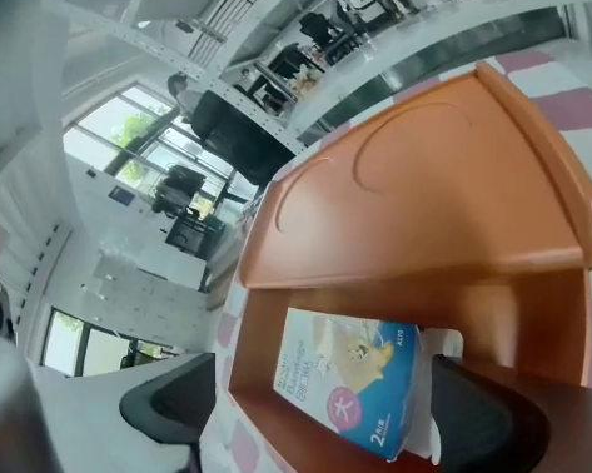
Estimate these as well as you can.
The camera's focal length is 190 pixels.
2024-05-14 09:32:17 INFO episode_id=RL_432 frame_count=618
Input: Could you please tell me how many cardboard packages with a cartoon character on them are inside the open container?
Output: Just one.
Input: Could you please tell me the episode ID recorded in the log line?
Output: RL_432
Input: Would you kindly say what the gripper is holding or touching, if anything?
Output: It seems to be around the blue and white package, but I can't tell if it's touching it.
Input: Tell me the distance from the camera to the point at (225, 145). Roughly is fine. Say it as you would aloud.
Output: One thousand three hundred thirty-seven millimetres
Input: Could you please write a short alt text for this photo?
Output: A wide-angle view from a gripper over an open orange-brown container on a checked surface, in a bright room with windows.
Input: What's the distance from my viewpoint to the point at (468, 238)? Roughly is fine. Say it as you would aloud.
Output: Sixty millimetres
